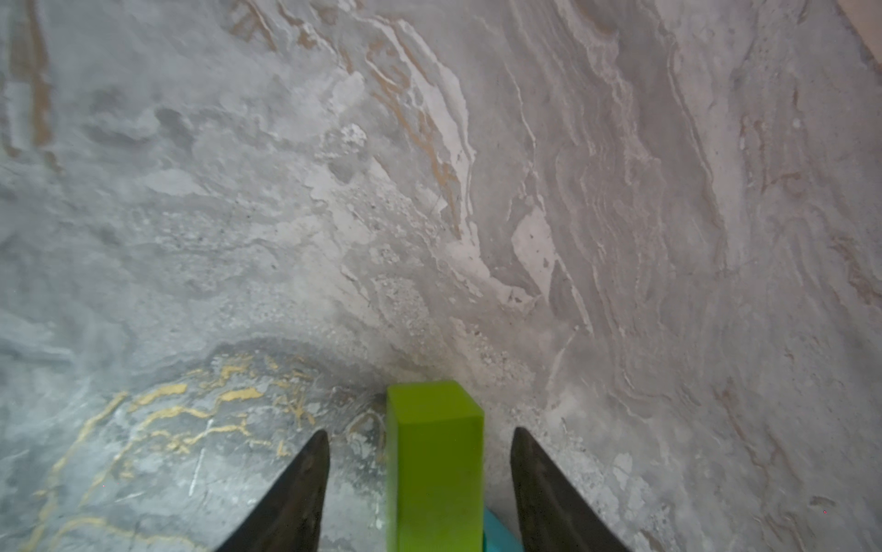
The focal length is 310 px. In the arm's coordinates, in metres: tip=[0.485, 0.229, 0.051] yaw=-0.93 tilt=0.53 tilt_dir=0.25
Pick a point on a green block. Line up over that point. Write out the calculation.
Green block: at (434, 453)
Spot straight below the gripper: (424, 446)
Offset right in the picture ~ 0.003 m
Offset up in the picture ~ -0.002 m
Picture right, in the arm's axes = (cos(yaw), sin(yaw)) = (cos(-0.93), sin(-0.93)) = (0.598, -0.802)
Picture up, in the arm's axes = (-sin(yaw), cos(yaw)) = (0.802, 0.598)
Move = offset right * picture right + offset up * picture up = 0.003 * (0.598, -0.802) + (-0.002) * (0.802, 0.598) = (0.000, -0.004) m
New position = tip + move = (0.485, 0.229) + (0.000, -0.004) = (0.485, 0.225) m
Length of the move = sqrt(0.000**2 + (-0.004)**2) = 0.004 m
Lined up to begin with (within 0.02 m)? 0.004 < 0.02, so yes
